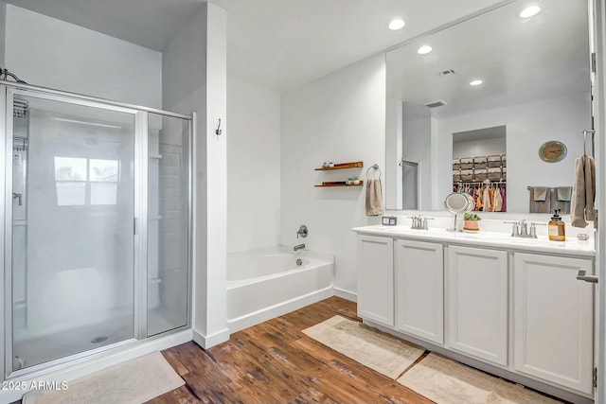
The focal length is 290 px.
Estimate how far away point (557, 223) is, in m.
1.84
